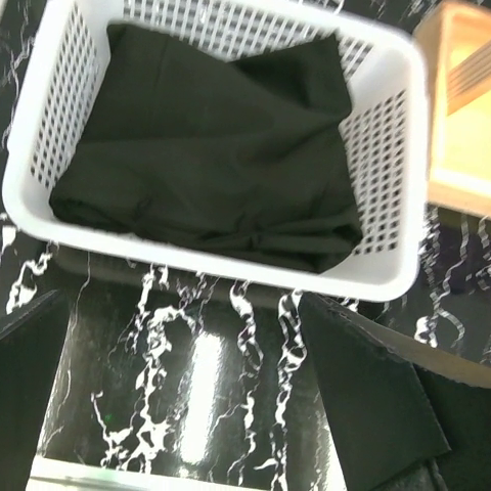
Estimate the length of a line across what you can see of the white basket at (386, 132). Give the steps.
Actual size ≈ 35.8 cm
Edge pixels: (18, 100), (426, 166)
Apparent size = √((426 − 18)² + (166 − 100)²) = 413 px
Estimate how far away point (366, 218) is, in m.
0.398
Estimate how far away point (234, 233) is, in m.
0.351
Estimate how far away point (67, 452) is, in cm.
36.6
